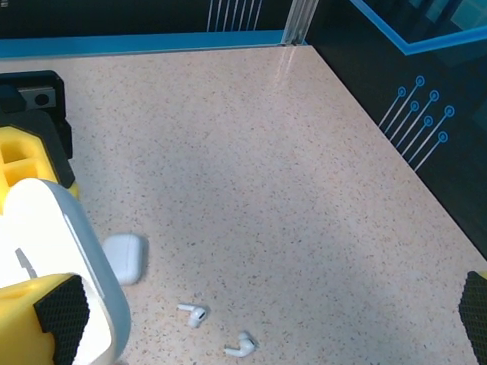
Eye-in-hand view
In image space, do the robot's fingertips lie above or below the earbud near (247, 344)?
The robot's fingertips appear above the earbud near (247, 344) in the camera image.
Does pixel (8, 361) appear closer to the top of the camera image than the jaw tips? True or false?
False.
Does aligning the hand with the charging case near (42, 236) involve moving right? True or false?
False.
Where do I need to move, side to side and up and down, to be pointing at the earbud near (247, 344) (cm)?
Roughly 2.3 cm left and 29.5 cm down.
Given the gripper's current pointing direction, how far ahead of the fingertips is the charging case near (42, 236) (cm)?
About 2.1 cm.
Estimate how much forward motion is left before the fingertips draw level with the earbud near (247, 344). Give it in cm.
Around 20.8 cm forward.
